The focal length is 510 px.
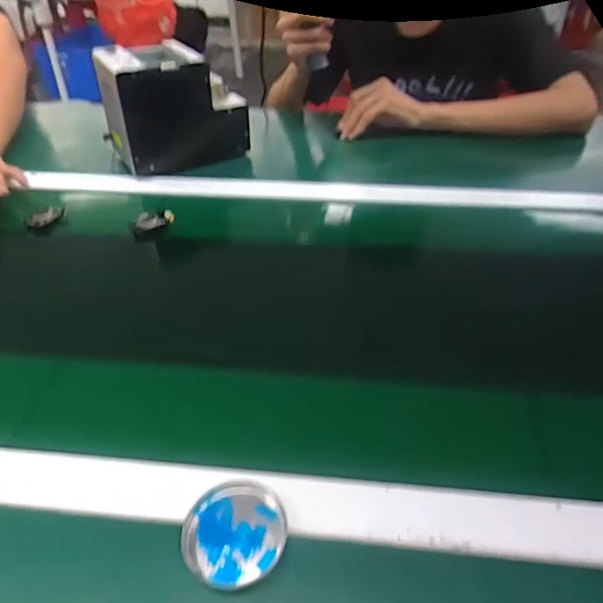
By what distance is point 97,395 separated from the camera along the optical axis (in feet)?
3.658

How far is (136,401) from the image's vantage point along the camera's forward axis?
108.3cm

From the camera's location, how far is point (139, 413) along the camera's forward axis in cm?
109.2

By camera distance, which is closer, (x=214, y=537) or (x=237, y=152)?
(x=214, y=537)

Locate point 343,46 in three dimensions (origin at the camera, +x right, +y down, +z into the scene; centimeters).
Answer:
(9.0, -54.4, 107.9)

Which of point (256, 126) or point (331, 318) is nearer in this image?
point (331, 318)

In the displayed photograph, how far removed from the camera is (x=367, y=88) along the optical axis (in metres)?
0.818

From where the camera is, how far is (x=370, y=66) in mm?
1055

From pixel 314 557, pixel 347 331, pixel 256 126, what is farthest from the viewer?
pixel 256 126

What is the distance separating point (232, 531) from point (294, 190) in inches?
19.13

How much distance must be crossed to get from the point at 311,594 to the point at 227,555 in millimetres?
158

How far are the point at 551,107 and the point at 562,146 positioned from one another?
8.4 cm

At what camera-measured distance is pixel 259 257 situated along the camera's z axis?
2.456 ft

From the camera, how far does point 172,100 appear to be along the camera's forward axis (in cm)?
68.7

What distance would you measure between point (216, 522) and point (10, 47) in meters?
0.850

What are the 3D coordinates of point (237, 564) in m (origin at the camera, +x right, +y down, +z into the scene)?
(-0.041, 0.166, 0.320)

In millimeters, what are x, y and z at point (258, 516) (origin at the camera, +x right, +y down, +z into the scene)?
(-29, 145, 342)

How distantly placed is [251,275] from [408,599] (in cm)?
47.5

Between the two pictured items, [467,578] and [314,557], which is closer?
[467,578]

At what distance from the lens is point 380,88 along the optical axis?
80.3 centimetres

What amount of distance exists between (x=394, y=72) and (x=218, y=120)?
1.592ft

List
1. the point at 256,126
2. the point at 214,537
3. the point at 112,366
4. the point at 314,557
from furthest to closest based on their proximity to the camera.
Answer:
the point at 112,366, the point at 256,126, the point at 314,557, the point at 214,537

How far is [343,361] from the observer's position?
0.650m
